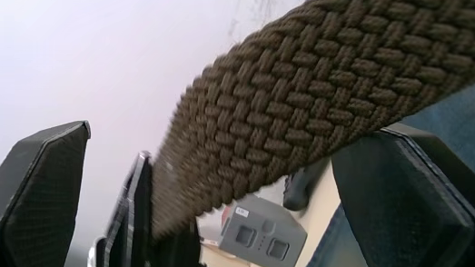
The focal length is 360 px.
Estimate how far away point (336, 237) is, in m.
0.449
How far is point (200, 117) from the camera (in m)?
0.081
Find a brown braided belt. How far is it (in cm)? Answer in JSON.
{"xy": [381, 44], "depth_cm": 6.3}
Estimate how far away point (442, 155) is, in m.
0.067
